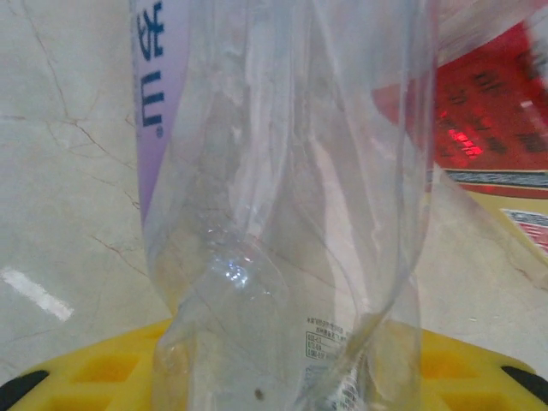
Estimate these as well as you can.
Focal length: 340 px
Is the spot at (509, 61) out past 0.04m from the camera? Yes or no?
Yes
